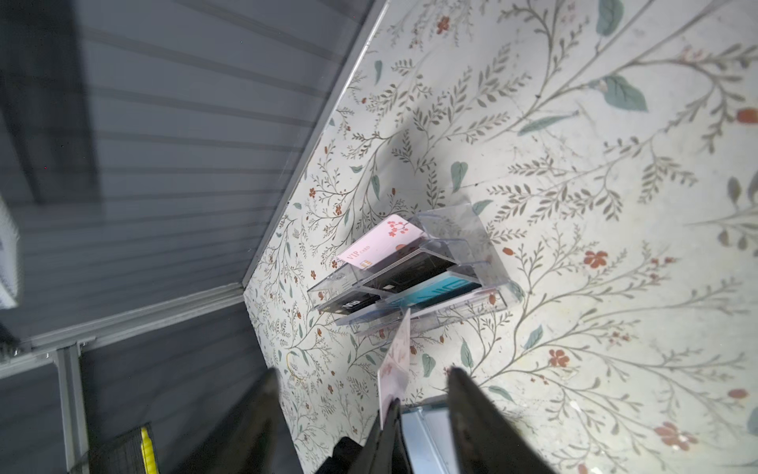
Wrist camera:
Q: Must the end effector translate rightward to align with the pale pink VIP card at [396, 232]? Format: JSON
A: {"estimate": true}
